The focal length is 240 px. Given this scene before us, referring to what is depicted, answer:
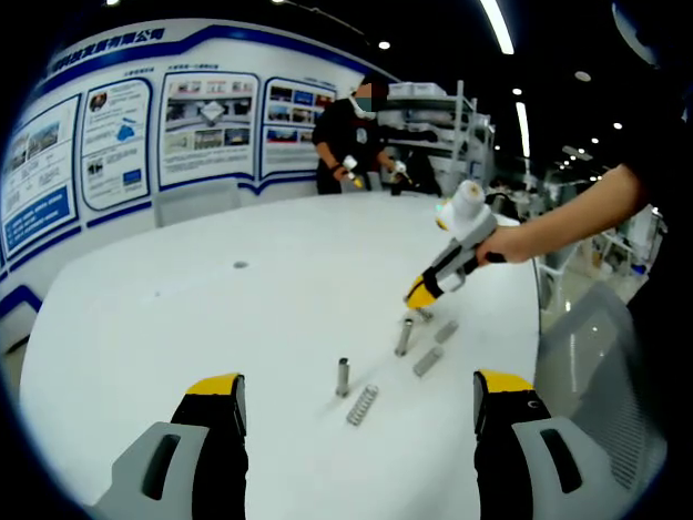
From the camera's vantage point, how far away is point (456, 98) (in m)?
1.73

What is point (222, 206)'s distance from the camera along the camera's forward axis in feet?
3.22

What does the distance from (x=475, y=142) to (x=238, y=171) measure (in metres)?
3.20

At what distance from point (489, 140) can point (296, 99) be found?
2.81 m

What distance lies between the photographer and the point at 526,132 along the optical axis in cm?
325.6

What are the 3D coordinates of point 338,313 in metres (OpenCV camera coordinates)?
(-0.013, 0.088, 0.381)

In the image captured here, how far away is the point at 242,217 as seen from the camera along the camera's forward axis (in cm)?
88.4

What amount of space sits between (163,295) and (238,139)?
6.676 ft

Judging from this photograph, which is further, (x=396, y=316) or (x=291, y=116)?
(x=291, y=116)

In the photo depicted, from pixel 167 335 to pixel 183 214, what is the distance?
79.0 cm

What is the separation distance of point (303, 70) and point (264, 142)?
0.99 m

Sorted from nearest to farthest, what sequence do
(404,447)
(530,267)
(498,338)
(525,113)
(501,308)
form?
(404,447)
(498,338)
(501,308)
(530,267)
(525,113)

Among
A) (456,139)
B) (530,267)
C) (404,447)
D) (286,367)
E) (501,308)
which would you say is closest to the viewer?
(404,447)

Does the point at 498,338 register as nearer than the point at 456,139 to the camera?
Yes

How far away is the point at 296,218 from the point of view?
89.0 centimetres

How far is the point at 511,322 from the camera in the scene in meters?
0.36

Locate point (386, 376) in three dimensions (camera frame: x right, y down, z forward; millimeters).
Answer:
(49, 146, 267)

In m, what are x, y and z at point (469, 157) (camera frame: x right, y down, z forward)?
(1.605, -1.360, 2.586)

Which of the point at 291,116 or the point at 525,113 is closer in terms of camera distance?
the point at 291,116

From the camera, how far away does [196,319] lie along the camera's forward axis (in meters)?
0.33

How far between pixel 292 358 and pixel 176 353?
17.8cm

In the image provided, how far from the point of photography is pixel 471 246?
0.28m

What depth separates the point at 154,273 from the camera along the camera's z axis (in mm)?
442
